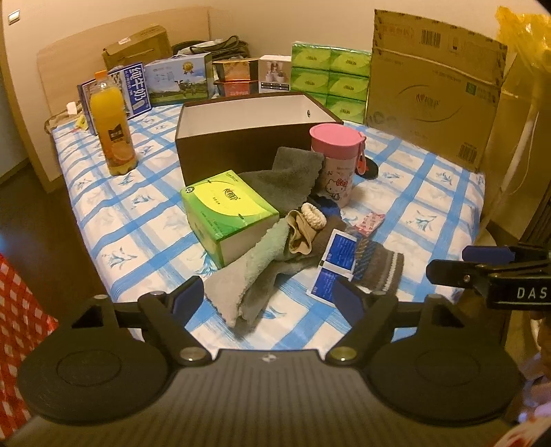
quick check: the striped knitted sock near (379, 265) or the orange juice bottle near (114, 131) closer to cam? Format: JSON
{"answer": "striped knitted sock"}

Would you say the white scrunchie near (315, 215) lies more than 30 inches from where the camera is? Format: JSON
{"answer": false}

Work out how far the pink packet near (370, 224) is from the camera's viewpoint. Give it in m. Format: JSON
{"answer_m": 0.416}

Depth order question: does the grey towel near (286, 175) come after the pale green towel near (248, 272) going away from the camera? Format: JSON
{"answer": true}

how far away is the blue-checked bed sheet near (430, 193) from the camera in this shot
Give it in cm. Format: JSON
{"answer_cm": 50.5}

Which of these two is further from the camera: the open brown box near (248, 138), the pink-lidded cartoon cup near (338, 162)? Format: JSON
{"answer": "open brown box"}

